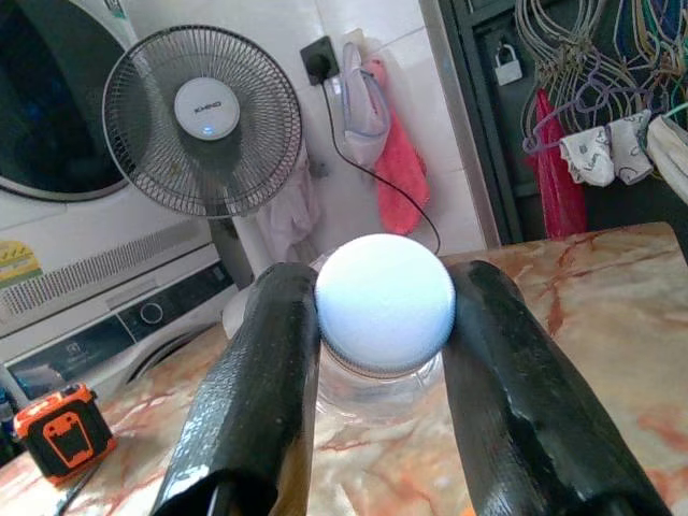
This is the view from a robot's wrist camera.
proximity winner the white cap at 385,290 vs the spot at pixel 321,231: white cap at 385,290
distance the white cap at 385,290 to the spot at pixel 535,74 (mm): 895
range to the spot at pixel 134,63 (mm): 716
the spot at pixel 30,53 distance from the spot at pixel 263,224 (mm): 605
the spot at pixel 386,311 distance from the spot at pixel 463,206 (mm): 878
